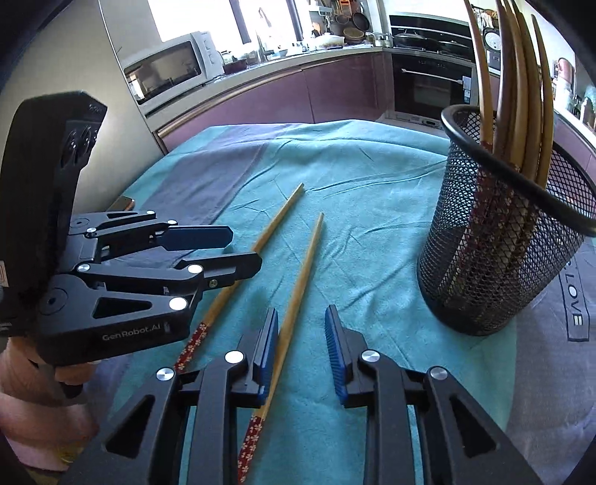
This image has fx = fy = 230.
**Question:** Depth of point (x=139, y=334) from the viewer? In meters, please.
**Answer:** Roughly 0.067 m

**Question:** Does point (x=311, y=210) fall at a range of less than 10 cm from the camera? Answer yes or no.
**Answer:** No

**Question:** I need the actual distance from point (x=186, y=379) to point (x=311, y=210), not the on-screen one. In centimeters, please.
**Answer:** Roughly 14.9 cm

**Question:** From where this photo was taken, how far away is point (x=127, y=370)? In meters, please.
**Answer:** Roughly 0.122 m

